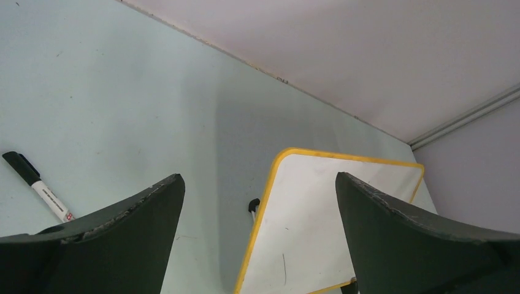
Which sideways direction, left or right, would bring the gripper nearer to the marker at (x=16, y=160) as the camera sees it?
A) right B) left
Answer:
B) left
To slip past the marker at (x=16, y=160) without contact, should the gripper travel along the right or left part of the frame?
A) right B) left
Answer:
A) right
